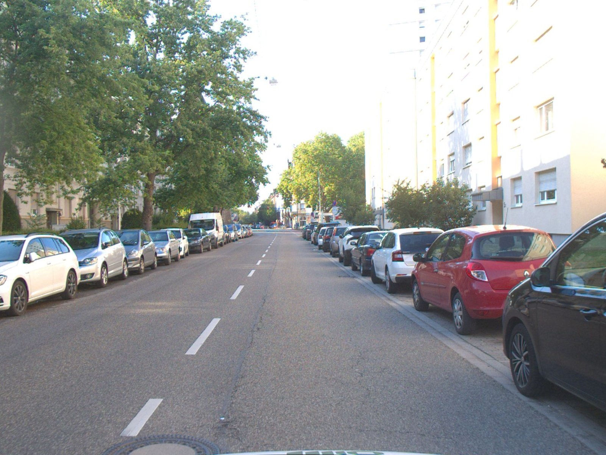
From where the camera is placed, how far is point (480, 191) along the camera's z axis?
3680 centimetres

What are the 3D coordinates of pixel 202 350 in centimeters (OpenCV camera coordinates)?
(-130, 152, 793)

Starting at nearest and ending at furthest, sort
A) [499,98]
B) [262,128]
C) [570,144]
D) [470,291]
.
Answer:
1. [470,291]
2. [570,144]
3. [499,98]
4. [262,128]

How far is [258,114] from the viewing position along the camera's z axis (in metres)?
46.5

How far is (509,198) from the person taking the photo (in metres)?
30.7

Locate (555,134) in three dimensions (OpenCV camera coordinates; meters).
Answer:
(10.08, -3.56, 24.45)

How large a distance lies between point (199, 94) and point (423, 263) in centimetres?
3628

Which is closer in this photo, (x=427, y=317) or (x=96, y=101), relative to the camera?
(x=427, y=317)

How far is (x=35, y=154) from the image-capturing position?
21.4m

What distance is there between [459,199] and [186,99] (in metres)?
21.4

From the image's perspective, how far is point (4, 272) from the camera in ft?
36.3

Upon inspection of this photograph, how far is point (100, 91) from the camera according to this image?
21201mm

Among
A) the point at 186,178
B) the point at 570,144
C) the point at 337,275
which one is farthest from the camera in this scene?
the point at 186,178

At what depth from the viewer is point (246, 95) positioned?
155 feet

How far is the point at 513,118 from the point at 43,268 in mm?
24395

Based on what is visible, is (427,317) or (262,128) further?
(262,128)

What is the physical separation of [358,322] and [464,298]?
6.89 ft

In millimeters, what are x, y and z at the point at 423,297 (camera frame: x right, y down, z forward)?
(2228, 1228, 11306)

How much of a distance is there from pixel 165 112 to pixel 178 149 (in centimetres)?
529

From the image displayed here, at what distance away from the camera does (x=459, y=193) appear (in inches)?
1468

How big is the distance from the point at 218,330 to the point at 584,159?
1839 centimetres

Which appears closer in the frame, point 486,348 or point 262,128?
point 486,348

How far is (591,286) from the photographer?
4.98 metres
